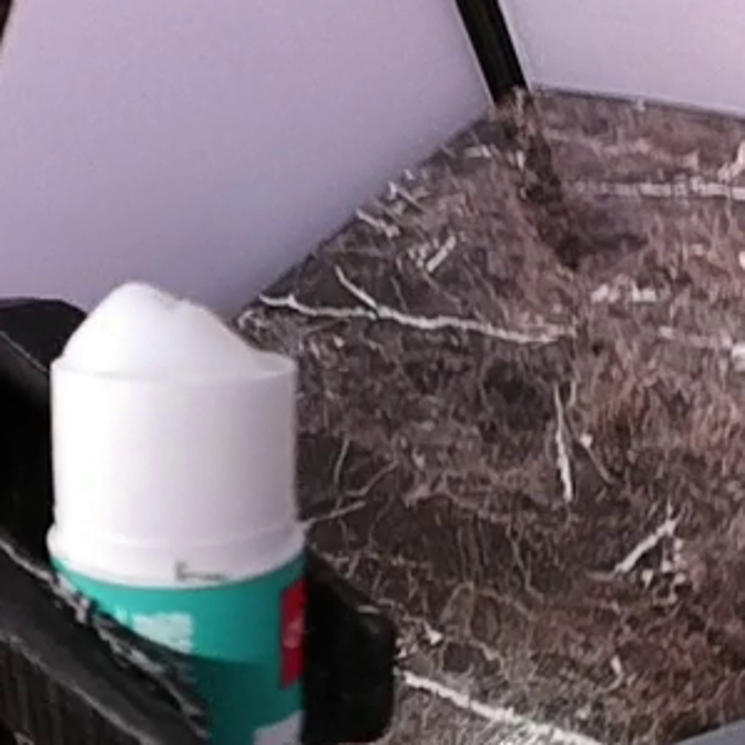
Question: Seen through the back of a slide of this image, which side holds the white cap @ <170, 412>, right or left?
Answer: Right

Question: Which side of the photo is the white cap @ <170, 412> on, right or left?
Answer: Left

